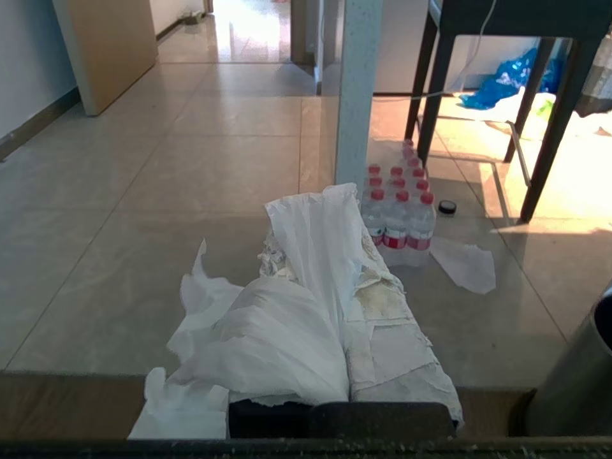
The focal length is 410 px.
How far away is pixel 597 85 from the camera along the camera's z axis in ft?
6.50

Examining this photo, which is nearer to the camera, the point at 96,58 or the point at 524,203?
the point at 524,203

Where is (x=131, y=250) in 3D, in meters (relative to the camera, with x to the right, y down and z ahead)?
(-0.522, 0.062, 1.194)

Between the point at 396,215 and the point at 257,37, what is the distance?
10.061ft

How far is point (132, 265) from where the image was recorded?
1136mm

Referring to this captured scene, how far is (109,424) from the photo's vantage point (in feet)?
2.50

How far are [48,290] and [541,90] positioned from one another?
238.6 centimetres

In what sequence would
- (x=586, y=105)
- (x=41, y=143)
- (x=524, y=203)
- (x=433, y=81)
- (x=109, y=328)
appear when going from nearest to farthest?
(x=109, y=328) < (x=433, y=81) < (x=524, y=203) < (x=41, y=143) < (x=586, y=105)

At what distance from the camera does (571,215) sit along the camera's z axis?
139.8 centimetres

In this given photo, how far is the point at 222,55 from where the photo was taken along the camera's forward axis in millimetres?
3072

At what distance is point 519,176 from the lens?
1.60 metres

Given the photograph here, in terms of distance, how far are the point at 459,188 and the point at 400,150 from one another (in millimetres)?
368

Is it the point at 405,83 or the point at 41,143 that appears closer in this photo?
the point at 41,143

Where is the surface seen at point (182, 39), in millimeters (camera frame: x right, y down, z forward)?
(-1084, -1646, 3509)

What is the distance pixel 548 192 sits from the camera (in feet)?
4.98

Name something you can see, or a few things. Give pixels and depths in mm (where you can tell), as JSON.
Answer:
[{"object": "trash bag", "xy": [268, 331]}, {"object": "bottle pack", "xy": [400, 211], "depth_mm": 1071}, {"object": "steel bin", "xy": [606, 369], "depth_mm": 573}]

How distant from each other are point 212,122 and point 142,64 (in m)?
1.00

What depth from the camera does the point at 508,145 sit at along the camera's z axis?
1.84m
